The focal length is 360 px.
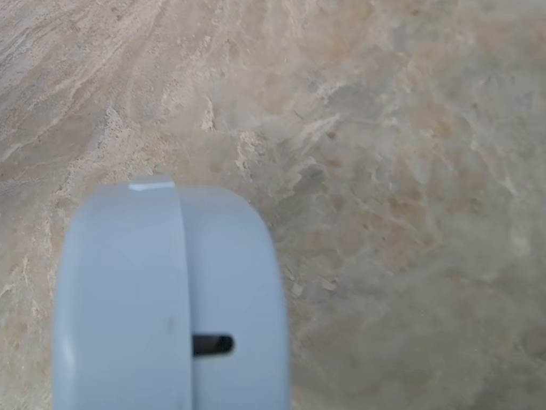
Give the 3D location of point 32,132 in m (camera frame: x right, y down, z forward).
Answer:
(-0.197, -0.057, 0.259)

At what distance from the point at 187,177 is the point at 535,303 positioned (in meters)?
0.185

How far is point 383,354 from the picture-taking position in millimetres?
191

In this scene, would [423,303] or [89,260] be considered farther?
[423,303]

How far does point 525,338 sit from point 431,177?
80mm

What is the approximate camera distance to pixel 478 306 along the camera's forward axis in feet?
0.650

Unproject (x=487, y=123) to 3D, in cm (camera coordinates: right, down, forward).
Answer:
(11.1, -4.1, 23.3)

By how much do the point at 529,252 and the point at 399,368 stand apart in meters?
0.080

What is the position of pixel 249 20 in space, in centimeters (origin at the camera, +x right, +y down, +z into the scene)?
(-2.0, -13.1, 27.9)

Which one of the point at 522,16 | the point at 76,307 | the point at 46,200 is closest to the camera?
the point at 76,307

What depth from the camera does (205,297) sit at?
6.0cm

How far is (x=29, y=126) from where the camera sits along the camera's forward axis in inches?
10.29

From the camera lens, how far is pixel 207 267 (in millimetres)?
63

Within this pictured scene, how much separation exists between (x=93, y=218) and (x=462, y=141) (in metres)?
0.217

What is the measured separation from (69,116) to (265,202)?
6.86 inches

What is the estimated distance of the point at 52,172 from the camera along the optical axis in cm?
24.3

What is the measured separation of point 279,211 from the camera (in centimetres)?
22.1

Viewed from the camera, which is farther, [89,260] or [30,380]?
[30,380]

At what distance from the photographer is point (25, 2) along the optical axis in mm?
322

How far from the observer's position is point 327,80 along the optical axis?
9.93 inches

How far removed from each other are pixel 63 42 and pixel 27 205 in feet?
0.497

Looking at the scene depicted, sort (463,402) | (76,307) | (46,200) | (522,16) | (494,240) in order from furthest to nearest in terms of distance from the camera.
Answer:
(522,16)
(46,200)
(494,240)
(463,402)
(76,307)

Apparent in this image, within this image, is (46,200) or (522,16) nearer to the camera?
(46,200)
